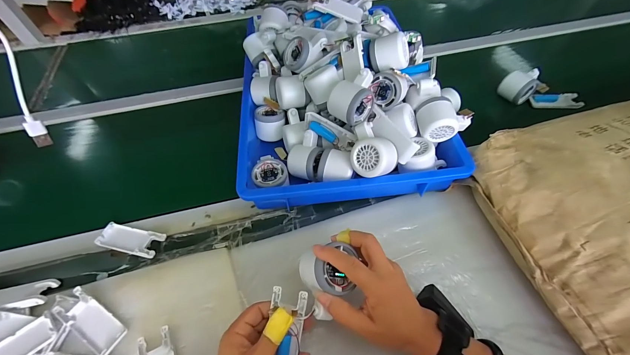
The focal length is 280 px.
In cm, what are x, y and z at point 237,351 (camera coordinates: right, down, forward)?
(-7.7, 17.3, 27.3)

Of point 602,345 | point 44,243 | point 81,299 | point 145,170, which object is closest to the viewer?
point 602,345

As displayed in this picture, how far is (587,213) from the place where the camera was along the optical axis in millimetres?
330

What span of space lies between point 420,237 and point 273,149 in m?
0.31

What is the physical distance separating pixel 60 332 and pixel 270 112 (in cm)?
44.0

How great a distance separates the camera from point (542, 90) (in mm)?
613

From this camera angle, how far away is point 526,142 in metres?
0.41

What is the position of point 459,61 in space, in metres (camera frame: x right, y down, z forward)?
(0.946, -0.755, 1.799)

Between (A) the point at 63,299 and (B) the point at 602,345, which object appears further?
(A) the point at 63,299

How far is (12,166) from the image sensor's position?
56.2cm

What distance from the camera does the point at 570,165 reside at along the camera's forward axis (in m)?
0.36

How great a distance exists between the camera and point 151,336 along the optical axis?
353 millimetres

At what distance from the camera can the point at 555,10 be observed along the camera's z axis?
48.87 inches

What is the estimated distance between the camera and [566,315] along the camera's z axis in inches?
13.09

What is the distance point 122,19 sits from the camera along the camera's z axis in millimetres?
843

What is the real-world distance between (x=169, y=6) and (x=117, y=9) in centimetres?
15.5

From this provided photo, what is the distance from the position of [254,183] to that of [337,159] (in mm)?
137

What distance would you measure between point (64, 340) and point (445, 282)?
0.52 metres

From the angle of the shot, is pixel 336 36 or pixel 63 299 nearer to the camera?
pixel 63 299

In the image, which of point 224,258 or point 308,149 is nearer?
point 224,258

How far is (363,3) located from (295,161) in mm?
449

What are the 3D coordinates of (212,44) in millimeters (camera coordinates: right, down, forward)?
(-315, -406, 849)

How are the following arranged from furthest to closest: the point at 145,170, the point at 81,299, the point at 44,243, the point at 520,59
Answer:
the point at 520,59, the point at 145,170, the point at 44,243, the point at 81,299
